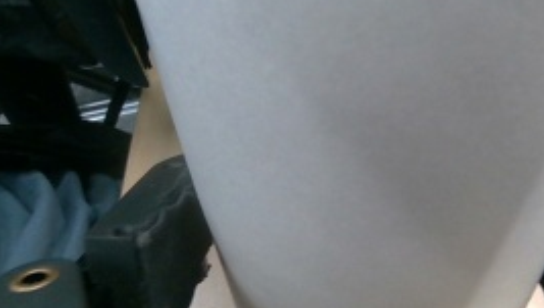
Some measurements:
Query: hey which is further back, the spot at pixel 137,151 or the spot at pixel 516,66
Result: spot at pixel 137,151
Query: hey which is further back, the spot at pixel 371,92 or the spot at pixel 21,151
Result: spot at pixel 21,151
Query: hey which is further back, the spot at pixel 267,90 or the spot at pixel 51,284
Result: spot at pixel 51,284
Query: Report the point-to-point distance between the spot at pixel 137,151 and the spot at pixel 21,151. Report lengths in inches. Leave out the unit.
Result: 2.9
